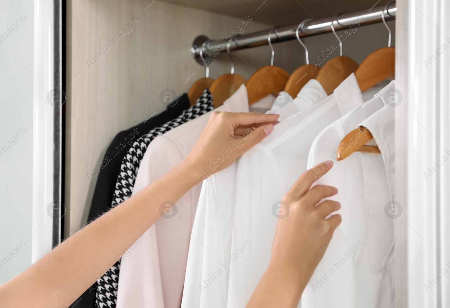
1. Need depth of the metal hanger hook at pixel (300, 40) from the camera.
35.7 in
